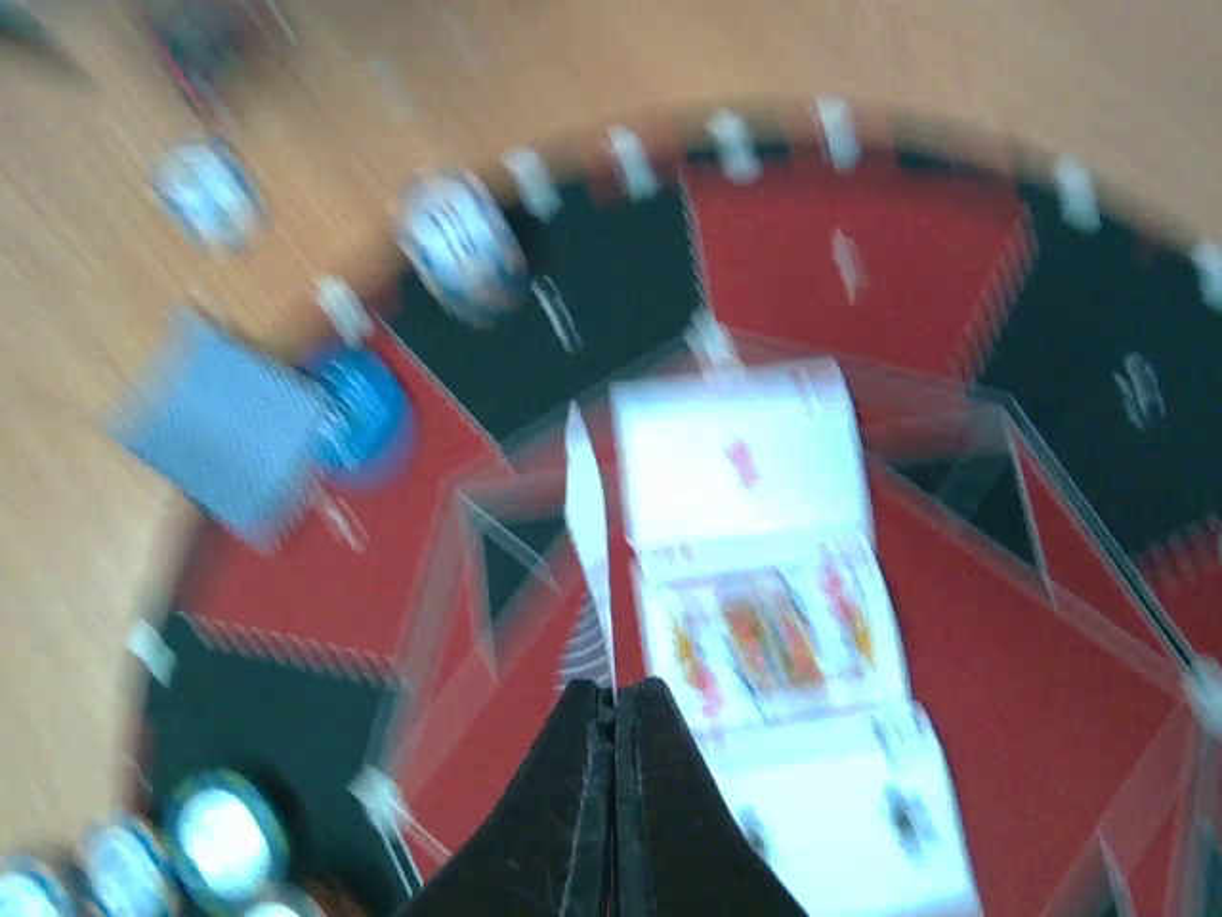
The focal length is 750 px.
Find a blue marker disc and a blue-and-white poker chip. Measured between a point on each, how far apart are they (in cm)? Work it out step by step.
Blue marker disc: pixel (367, 444), depth ≈ 28.7 cm
Blue-and-white poker chip: pixel (226, 841), depth ≈ 25.9 cm
Difference in the image plane ≈ 14.6 cm
Depth difference = 28.7 − 25.9 = 2.8 cm
Distance = √(difference in the image plane² + depth difference²) = √(14.6² + 2.8²) = 14.9 cm
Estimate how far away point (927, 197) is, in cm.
28.9
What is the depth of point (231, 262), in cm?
31.0
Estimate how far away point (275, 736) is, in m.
0.273
